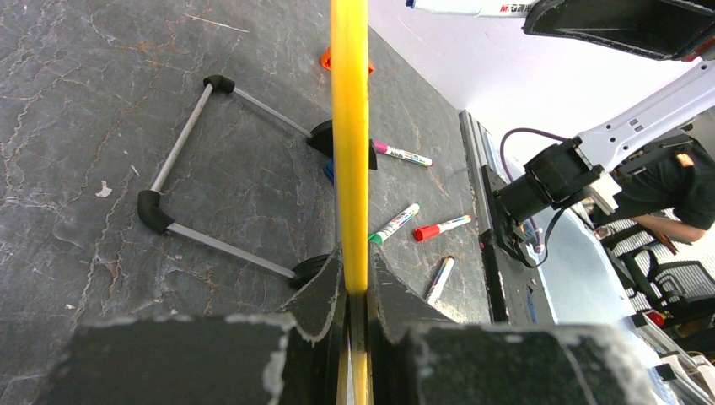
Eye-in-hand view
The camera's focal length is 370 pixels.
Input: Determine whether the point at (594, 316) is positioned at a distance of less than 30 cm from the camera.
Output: no
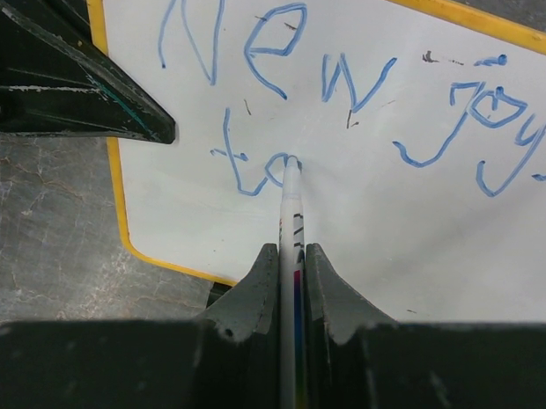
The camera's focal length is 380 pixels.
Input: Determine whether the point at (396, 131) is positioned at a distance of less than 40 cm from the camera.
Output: yes
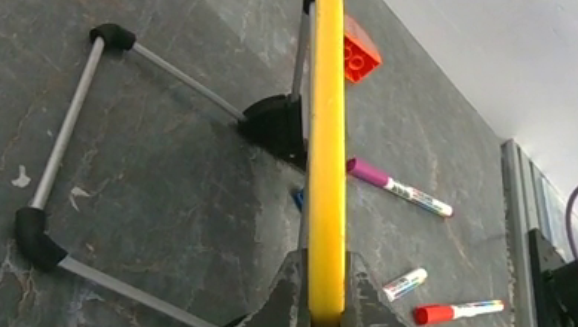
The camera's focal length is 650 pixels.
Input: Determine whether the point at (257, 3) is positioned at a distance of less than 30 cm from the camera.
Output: no
